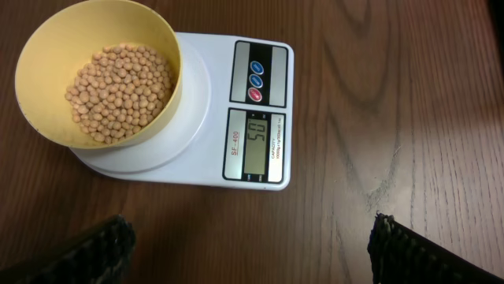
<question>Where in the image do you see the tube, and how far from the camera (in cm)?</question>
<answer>no tube in view</answer>
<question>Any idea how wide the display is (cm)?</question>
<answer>1.9 cm</answer>
